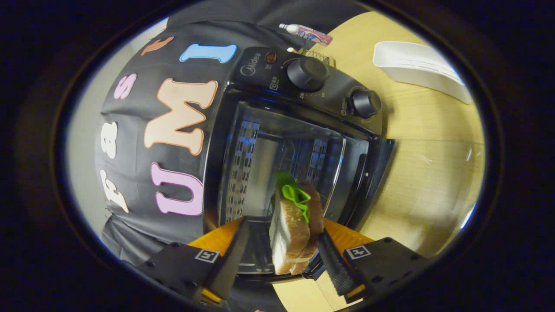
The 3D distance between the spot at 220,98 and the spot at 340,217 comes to two hundred four millimetres.
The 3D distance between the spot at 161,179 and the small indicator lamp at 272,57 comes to seven hundred seventeen millimetres.
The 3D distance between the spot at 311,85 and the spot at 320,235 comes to one hundred thirty-four millimetres.
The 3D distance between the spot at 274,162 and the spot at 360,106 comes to two hundred sixty millimetres.
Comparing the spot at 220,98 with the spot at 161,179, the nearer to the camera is the spot at 220,98.
